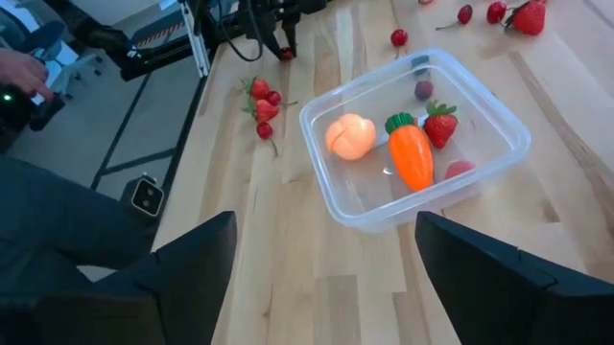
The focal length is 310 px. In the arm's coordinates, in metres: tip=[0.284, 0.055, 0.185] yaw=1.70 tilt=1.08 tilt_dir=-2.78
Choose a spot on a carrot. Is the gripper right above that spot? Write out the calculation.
Carrot: at (408, 142)
Going straight down, the gripper lands at: (412, 335)
Gap right in the picture ≈ 0.034 m
Gap up in the picture ≈ 0.163 m
Picture right, in the arm's axes = (cos(yaw), sin(yaw)) = (cos(1.70), sin(1.70)) = (-0.129, 0.992)
Picture up, in the arm's axes = (-sin(yaw), cos(yaw)) = (-0.992, -0.129)
Move = gap right * picture right + gap up * picture up = 0.034 * (-0.129, 0.992) + 0.163 * (-0.992, -0.129) = (-0.166, 0.013) m
Goal = tip + move = (0.284, 0.055) + (-0.166, 0.013) = (0.118, 0.068) m
Distance to move = sqrt((-0.166)^2 + 0.013^2) = 0.167 m
Lined up (within 0.02 m)? 0.167 >= 0.02, so no
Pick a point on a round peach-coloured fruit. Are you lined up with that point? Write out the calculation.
Round peach-coloured fruit: at (350, 133)
Going straight down, the gripper lands at: (412, 335)
Gap right in the picture ≈ -0.021 m
Gap up in the picture ≈ 0.189 m
Picture right, in the arm's axes = (cos(yaw), sin(yaw)) = (cos(1.70), sin(1.70)) = (-0.129, 0.992)
Picture up, in the arm's axes = (-sin(yaw), cos(yaw)) = (-0.992, -0.129)
Move = gap right * picture right + gap up * picture up = -0.021 * (-0.129, 0.992) + 0.189 * (-0.992, -0.129) = (-0.185, -0.045) m
Goal = tip + move = (0.284, 0.055) + (-0.185, -0.045) = (0.099, 0.010) m
Distance to move = sqrt((-0.185)^2 + (-0.045)^2) = 0.190 m
Lined up (within 0.02 m)? 0.190 >= 0.02, so no
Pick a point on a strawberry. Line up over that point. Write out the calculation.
Strawberry: at (439, 124)
Going straight down, the gripper lands at: (412, 335)
Gap right in the picture ≈ 0.068 m
Gap up in the picture ≈ 0.184 m
Picture right, in the arm's axes = (cos(yaw), sin(yaw)) = (cos(1.70), sin(1.70)) = (-0.129, 0.992)
Picture up, in the arm's axes = (-sin(yaw), cos(yaw)) = (-0.992, -0.129)
Move = gap right * picture right + gap up * picture up = 0.068 * (-0.129, 0.992) + 0.184 * (-0.992, -0.129) = (-0.191, 0.044) m
Goal = tip + move = (0.284, 0.055) + (-0.191, 0.044) = (0.093, 0.099) m
Distance to move = sqrt((-0.191)^2 + 0.044^2) = 0.196 m
Lined up to begin with (within 0.02 m)? 0.196 >= 0.02, so no
